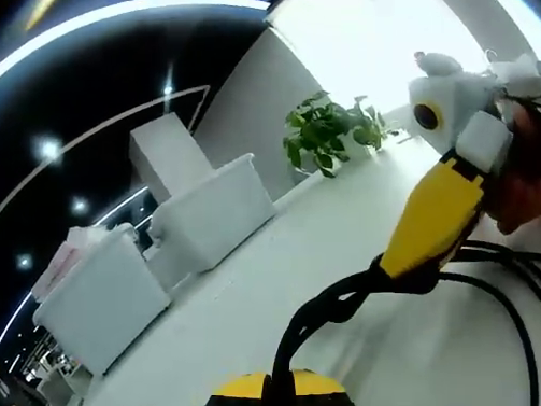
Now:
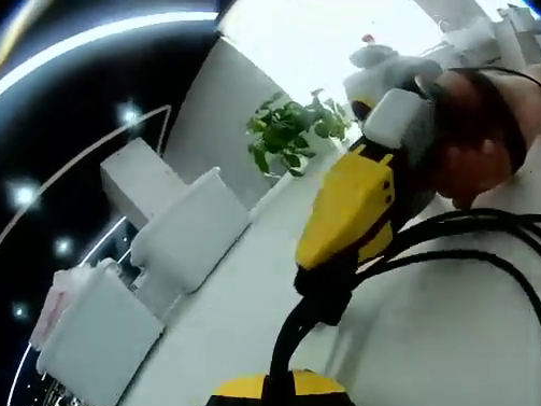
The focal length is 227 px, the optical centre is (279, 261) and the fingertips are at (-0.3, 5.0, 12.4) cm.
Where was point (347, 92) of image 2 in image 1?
[412, 95]
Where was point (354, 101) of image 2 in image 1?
[419, 106]
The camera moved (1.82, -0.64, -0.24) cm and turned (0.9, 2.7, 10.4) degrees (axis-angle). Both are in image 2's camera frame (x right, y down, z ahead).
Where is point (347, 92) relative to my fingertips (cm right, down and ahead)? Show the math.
Same point in image 1: (412, 95)
Lens distortion: too large to triangulate
Depth by eye ~ 14.0 cm
Right of the camera ~ 5.5 cm
Down from the camera ~ -13.7 cm
From the fingertips = (right, down, depth) - fingertips = (5.5, -13.7, 14.0) - (-0.3, 5.0, 12.4) = (5.8, -18.7, 1.6) cm
Between the fingers? no
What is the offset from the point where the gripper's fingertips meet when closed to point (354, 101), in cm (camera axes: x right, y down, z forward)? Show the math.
Same point in image 1: (419, 106)
Lens distortion: too large to triangulate
Depth by eye ~ 14.1 cm
Right of the camera ~ 5.9 cm
Down from the camera ~ -12.7 cm
From the fingertips = (right, down, depth) - fingertips = (5.9, -12.7, 14.1) - (-0.3, 5.0, 12.4) = (6.2, -17.7, 1.7) cm
Between the fingers? no
